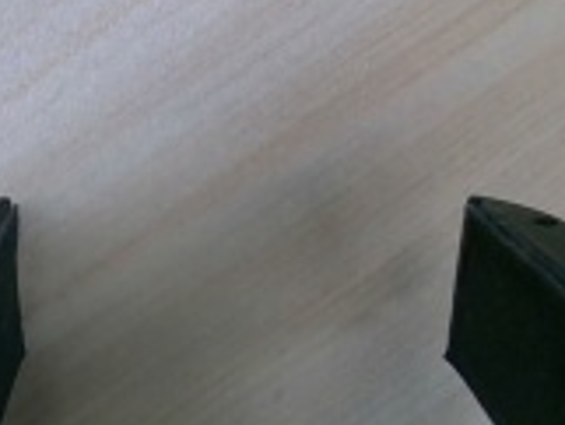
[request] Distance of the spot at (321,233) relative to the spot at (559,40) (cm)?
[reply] 5.3 cm
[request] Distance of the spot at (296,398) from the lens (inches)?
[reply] 4.7 in
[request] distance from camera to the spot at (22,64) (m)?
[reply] 0.107 m
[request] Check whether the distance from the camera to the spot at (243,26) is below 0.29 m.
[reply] Yes
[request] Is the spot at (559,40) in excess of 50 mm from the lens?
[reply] Yes
